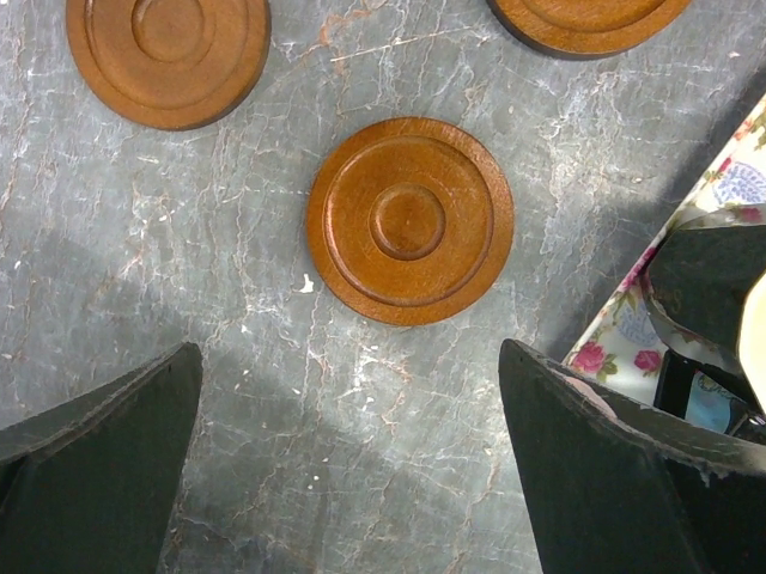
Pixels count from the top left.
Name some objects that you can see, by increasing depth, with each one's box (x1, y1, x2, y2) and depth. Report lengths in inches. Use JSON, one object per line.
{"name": "black plastic part", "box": [653, 349, 697, 419], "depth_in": 9.2}
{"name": "round wooden coaster", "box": [67, 0, 270, 130], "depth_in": 10.8}
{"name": "round wooden coaster", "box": [306, 117, 513, 325], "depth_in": 10.9}

